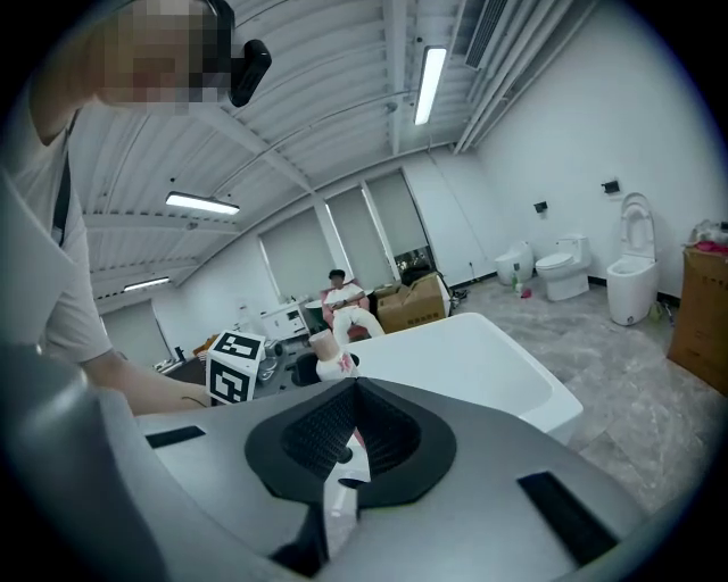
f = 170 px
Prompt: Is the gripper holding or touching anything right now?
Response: It seems to have a white item with some red on it between its dark, textured jaws, though I can't tell what it is.

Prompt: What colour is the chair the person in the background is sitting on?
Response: Pink or reddish

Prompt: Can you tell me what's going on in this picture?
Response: A fisheye view from a gripper shows a room with white bathroom fixtures along one wall, cardboard boxes, a person seated in the background and another person close to the camera.

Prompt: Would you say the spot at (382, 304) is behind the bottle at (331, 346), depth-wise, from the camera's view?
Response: Yes.

